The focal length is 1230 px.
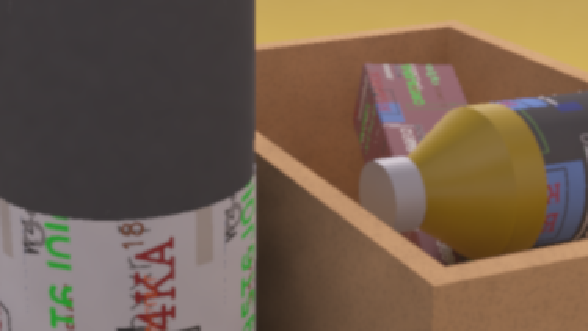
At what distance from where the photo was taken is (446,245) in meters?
0.531

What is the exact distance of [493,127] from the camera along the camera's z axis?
49.1 cm

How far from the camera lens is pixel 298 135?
70.3 centimetres

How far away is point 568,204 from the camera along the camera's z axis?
49.6cm

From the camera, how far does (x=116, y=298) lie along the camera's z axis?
14.44 inches
